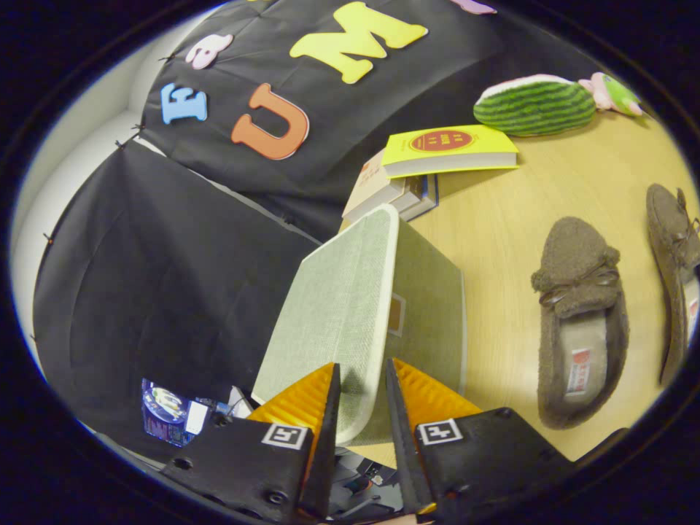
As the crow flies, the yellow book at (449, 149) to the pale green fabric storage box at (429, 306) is 34.2 cm.
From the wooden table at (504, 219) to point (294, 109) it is 70.1 cm.
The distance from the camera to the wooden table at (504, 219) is 30.2 cm.
